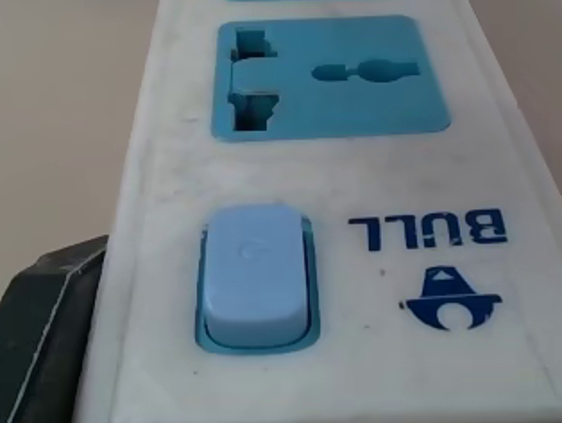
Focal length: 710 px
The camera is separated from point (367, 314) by 2.8 inches.
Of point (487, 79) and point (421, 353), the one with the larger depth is point (487, 79).
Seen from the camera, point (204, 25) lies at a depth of 4.5 inches.
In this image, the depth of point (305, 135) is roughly 3.6 inches.
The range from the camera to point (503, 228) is 3.0 inches.
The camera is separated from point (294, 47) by 4.2 inches.
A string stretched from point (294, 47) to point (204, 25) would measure 0.7 inches.
